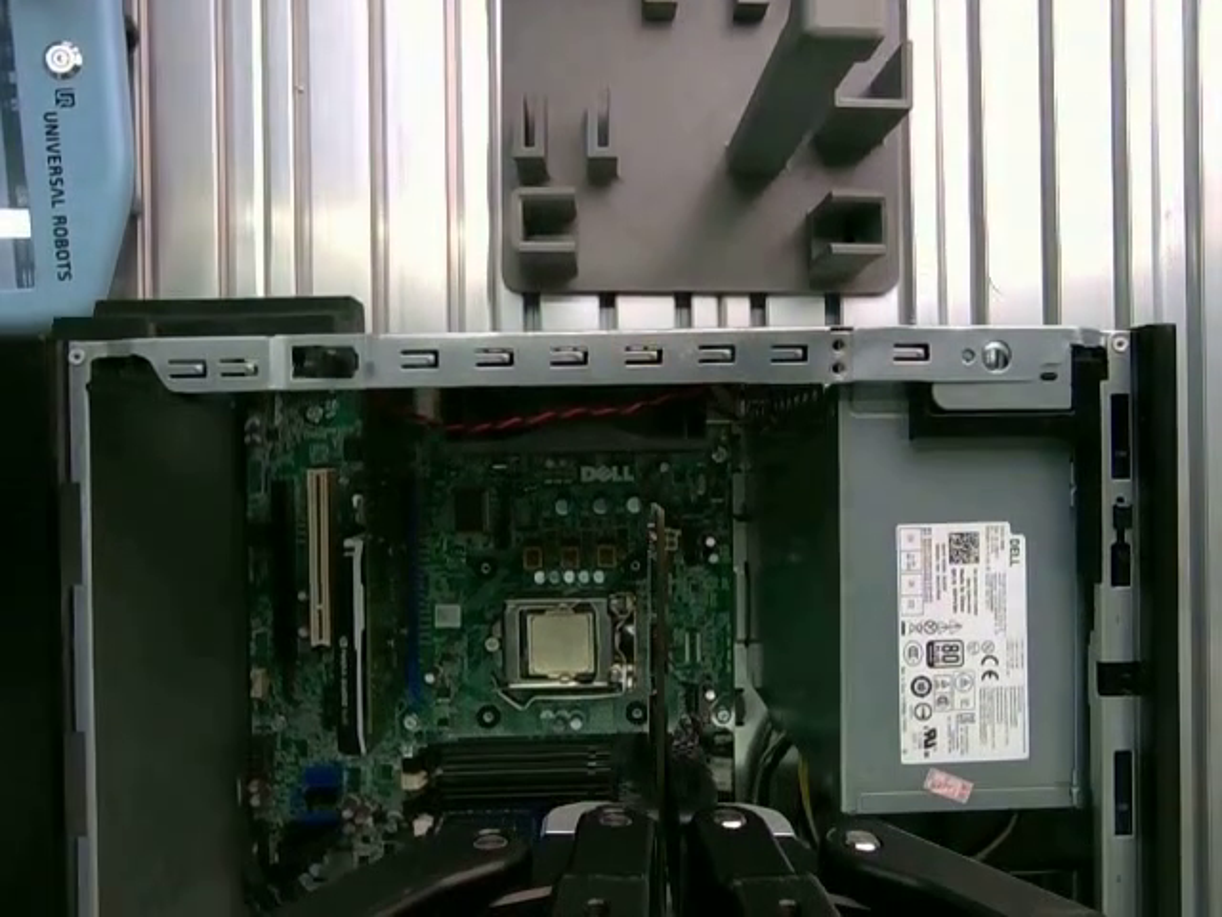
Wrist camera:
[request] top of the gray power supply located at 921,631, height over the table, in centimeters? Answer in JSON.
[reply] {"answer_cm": 15.3}
